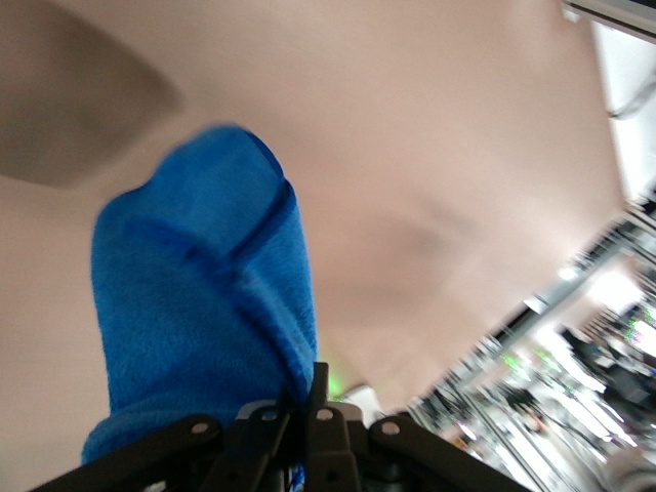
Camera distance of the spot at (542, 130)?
Somewhere near 0.734 m.
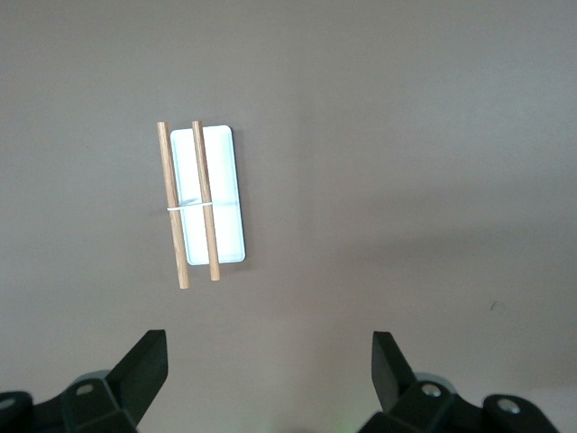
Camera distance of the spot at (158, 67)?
Somewhere near 0.599 m.
